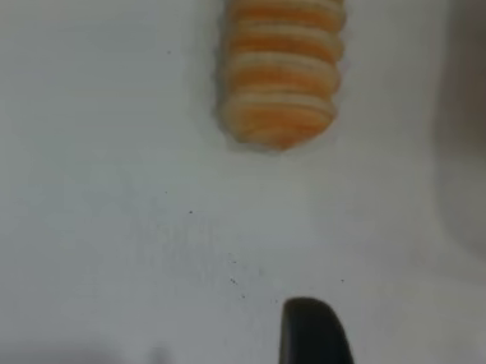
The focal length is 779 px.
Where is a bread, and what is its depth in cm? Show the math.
Location: (282, 18)
Edge pixels: (225, 12), (344, 25)
Span in pixels = √((344 − 225)² + (25 − 12)²) = 120 px
Physical span ≈ 6.4 cm
Distance = focal length × physical span / span in pixels = 779 × 6.4 / 120 = 41.5 cm
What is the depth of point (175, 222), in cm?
40.6
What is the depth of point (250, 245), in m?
0.408
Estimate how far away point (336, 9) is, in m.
0.416
